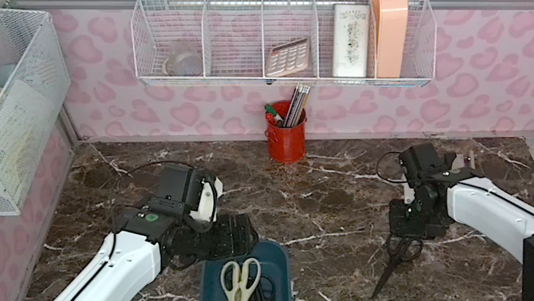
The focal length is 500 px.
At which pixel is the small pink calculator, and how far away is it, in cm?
(287, 58), 96.1 cm
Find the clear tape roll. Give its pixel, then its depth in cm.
(180, 64), 94.5 cm
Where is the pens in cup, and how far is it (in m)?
(298, 103), 1.139 m
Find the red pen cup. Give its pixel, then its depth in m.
(284, 145), 1.174 m
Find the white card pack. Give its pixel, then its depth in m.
(351, 22), 0.934 m
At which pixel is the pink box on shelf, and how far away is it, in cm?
(390, 2), 82.6 cm
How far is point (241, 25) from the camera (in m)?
1.00
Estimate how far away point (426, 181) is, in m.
0.77
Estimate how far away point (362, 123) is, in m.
1.24
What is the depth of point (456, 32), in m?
1.06
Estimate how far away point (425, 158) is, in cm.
82.1
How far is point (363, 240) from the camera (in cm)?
104.4
